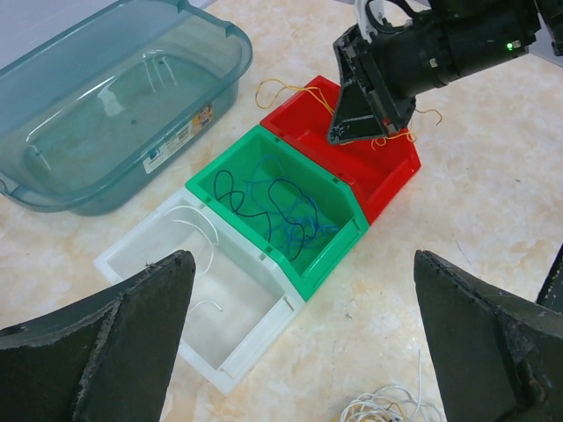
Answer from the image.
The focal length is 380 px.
<question>which is closer to the gripper's fingertips, the white bin located at (x=245, y=301) or the red plastic bin located at (x=375, y=170)? give the object's name.</question>
<answer>the white bin</answer>
<question>When the red plastic bin located at (x=375, y=170) is moved to the green plastic bin located at (x=287, y=204), does it go right or left in the photo?</question>
<answer>left</answer>
